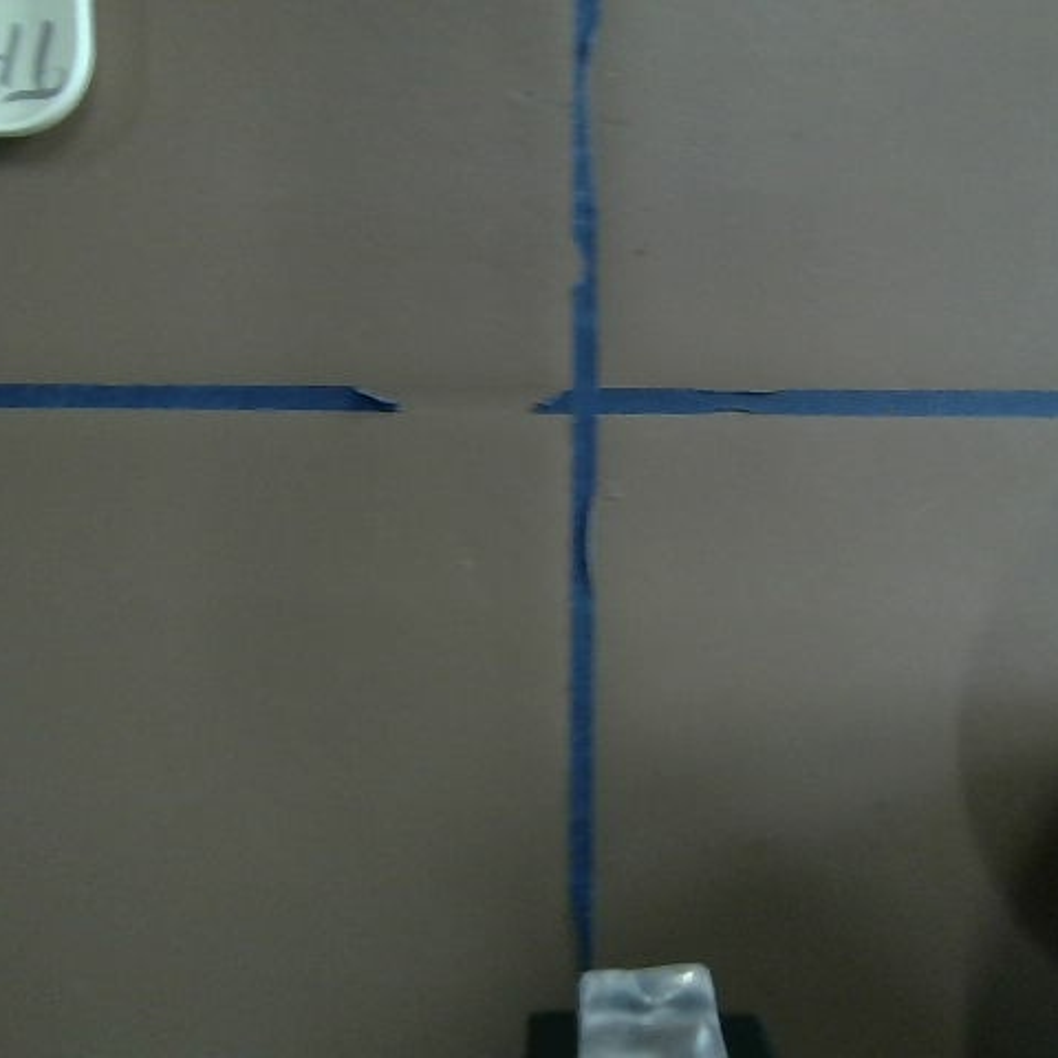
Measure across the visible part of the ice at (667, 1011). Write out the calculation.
Real span ≈ 2.0 cm
Edges: (580, 1011), (717, 1011)
Span in the image = 717 - 580 = 137 px
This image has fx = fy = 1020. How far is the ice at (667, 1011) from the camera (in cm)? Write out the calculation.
Depth = focal length · real span / span in the image = 1020 · 2.0 / 137 = 14.9 cm
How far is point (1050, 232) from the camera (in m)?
0.384
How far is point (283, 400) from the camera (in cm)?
40.5
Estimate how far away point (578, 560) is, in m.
0.399
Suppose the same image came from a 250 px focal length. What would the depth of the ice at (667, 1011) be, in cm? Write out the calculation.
Depth = focal length · real span / span in the image = 250 · 2.0 / 137 = 3.6 cm
